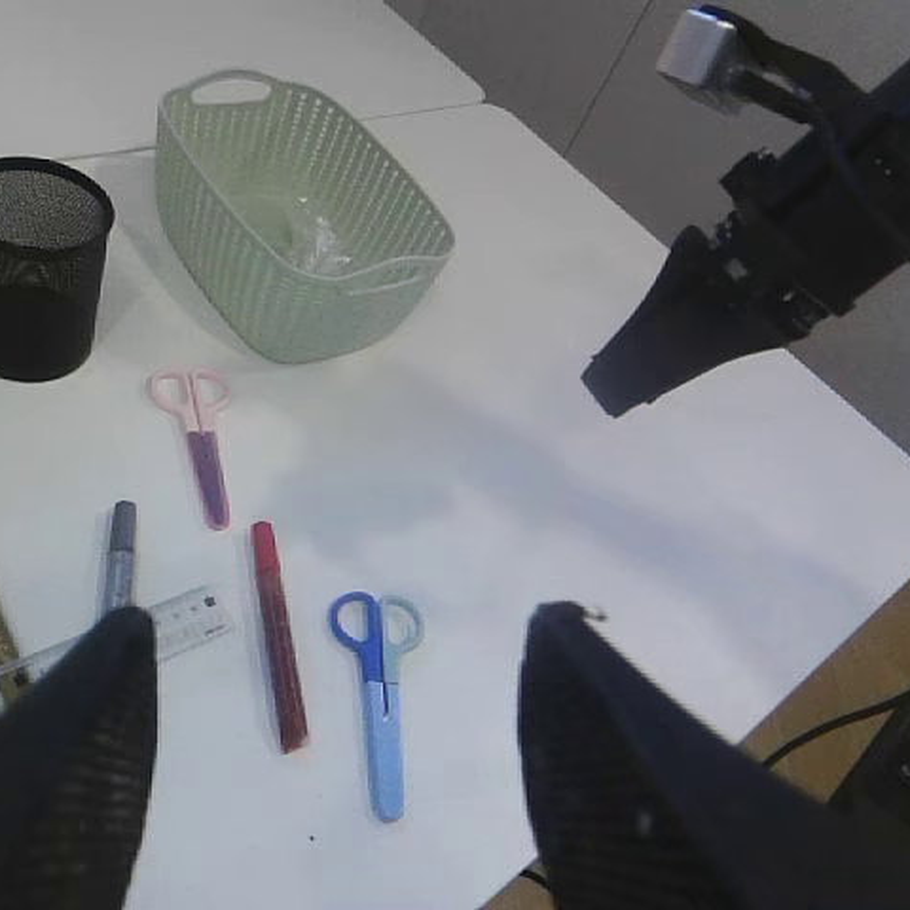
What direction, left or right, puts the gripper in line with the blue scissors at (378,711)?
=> Right
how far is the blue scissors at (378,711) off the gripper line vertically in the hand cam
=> 23.4 cm down
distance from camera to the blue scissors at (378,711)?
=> Approximately 47.6 cm
